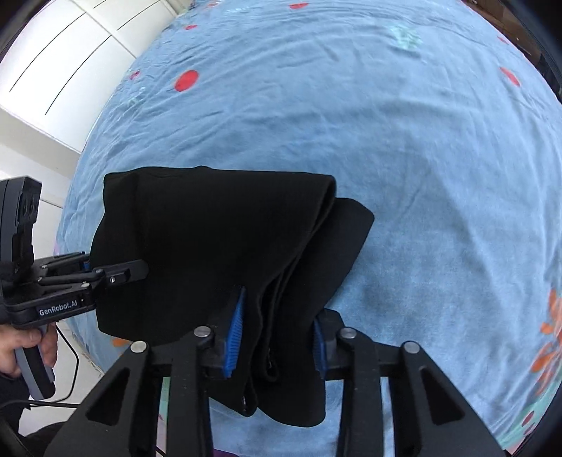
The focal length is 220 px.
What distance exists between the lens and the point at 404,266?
0.121 m

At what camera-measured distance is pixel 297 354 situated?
0.105 meters

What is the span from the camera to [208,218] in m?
0.133

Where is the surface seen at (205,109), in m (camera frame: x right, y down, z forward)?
(-0.082, -0.148, 0.216)

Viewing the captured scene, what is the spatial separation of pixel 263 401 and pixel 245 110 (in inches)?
9.78

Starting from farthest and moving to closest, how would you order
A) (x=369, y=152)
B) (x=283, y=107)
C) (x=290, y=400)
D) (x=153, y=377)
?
1. (x=283, y=107)
2. (x=369, y=152)
3. (x=290, y=400)
4. (x=153, y=377)

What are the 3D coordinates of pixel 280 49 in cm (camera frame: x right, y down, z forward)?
(0.8, -24.2, 20.4)

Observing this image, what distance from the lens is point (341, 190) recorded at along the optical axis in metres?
0.144

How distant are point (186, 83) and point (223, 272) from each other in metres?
0.303

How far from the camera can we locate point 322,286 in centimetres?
10.7

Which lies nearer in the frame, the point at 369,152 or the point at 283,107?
the point at 369,152

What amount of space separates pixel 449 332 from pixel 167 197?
22.3cm

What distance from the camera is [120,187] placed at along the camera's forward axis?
0.161 meters

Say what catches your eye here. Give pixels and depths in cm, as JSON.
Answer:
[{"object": "sheet", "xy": [421, 140], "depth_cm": 12.6}, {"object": "pants", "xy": [210, 229], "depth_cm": 13.3}]

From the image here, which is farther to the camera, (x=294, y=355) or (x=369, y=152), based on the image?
(x=369, y=152)

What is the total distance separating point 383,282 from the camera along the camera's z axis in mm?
124

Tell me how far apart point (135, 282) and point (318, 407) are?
0.562 ft

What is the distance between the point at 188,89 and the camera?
246 mm
